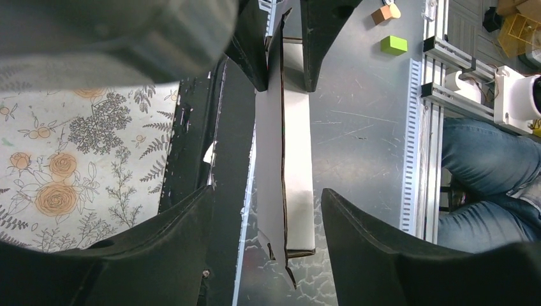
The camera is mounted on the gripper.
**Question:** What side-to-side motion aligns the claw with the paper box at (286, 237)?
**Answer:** 0.010 meters to the right.

